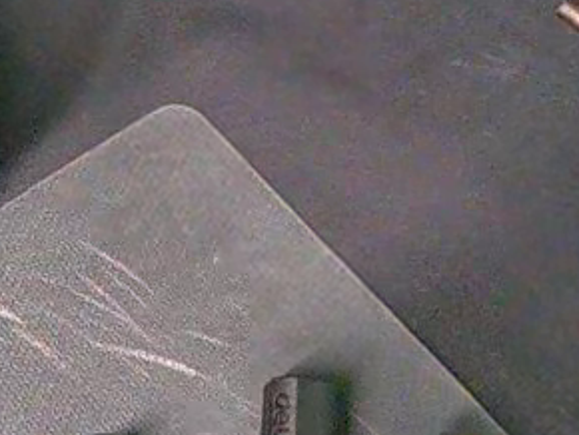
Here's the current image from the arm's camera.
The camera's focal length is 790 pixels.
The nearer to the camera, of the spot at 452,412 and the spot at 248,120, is the spot at 452,412.
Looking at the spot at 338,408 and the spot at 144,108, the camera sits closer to the spot at 338,408.
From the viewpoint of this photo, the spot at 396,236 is 22 cm away.
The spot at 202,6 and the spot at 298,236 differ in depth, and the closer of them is the spot at 298,236.
